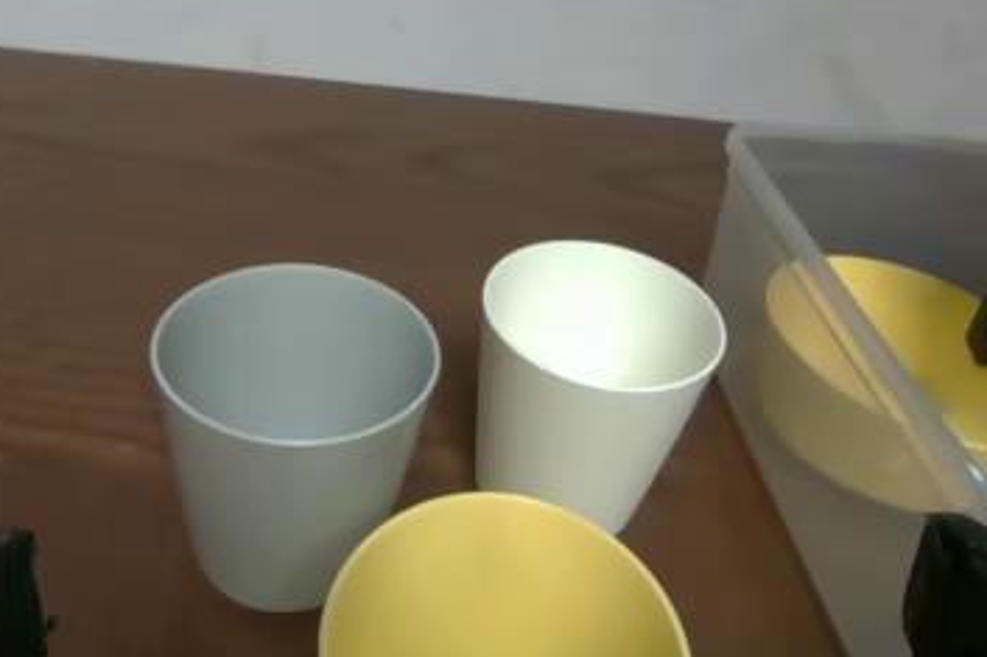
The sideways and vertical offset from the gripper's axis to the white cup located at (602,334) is 5.1 cm right and 9.7 cm down.
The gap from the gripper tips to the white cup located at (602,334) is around 23.3 cm.
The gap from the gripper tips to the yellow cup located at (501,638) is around 14.6 cm.
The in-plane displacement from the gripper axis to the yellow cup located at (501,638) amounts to 1.2 cm right and 11.5 cm down.
